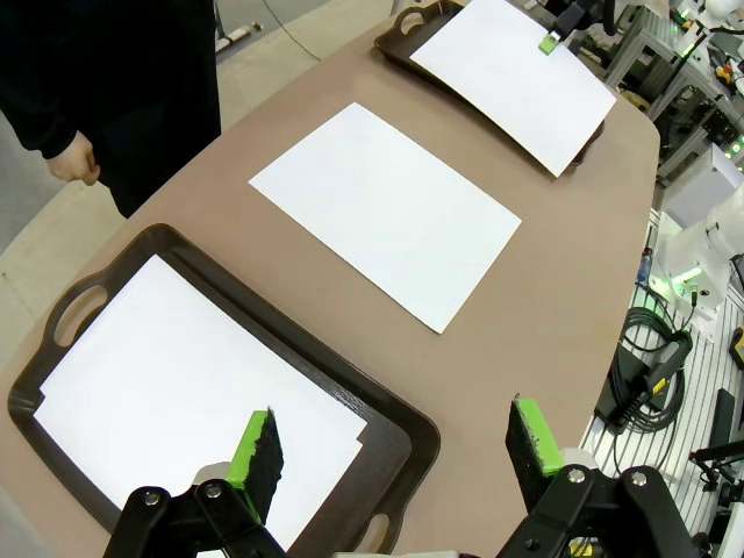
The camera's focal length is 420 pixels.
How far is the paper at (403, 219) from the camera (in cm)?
54.8
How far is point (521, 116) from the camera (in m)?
0.58
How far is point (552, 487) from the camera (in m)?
0.09
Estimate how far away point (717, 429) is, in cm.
67.8
